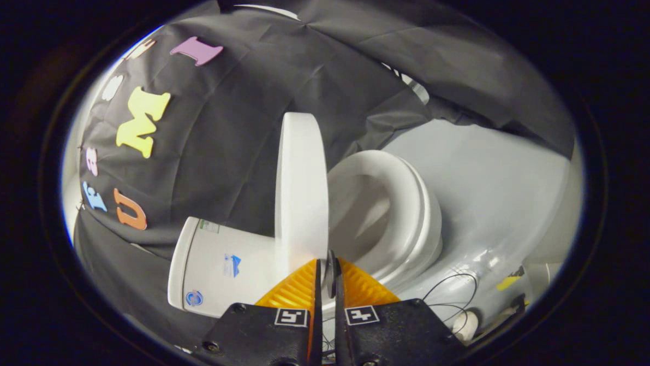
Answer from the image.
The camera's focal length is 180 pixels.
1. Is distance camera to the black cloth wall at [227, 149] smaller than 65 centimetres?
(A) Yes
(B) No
B
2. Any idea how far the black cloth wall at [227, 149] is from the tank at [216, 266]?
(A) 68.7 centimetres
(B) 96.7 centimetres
A
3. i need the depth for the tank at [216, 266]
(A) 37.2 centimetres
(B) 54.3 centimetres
A
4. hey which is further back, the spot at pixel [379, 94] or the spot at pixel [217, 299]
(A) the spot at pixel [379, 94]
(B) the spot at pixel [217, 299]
A
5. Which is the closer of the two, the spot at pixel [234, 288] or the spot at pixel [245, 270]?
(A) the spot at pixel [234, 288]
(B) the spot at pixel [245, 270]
A
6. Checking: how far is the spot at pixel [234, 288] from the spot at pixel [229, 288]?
1.5 centimetres
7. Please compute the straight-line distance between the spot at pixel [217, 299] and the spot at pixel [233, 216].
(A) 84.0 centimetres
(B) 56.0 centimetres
A
